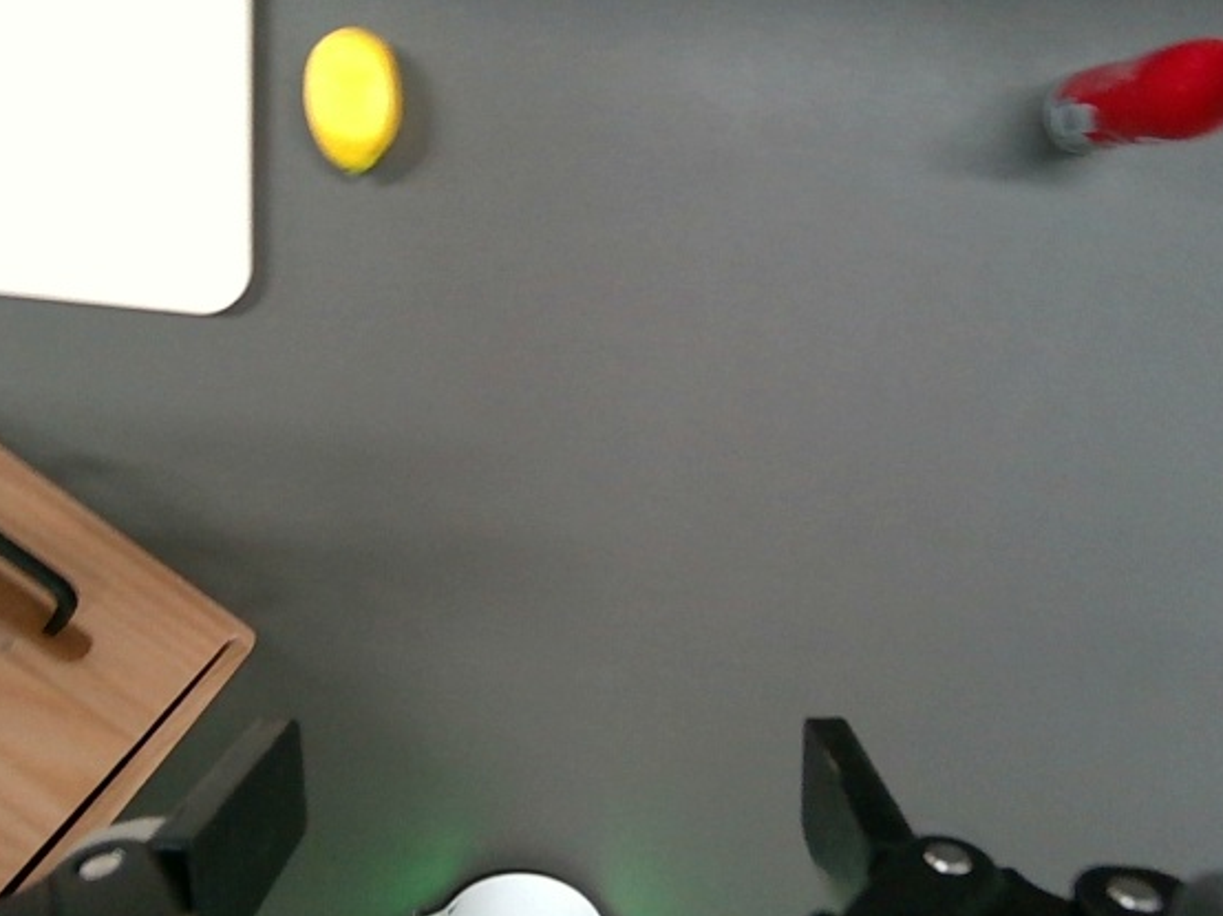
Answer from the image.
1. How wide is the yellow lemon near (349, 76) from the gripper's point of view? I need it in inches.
2.3
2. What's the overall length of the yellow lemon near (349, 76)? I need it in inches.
3.3
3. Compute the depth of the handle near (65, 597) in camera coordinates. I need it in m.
0.510
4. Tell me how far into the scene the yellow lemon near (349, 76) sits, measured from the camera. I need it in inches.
20.4
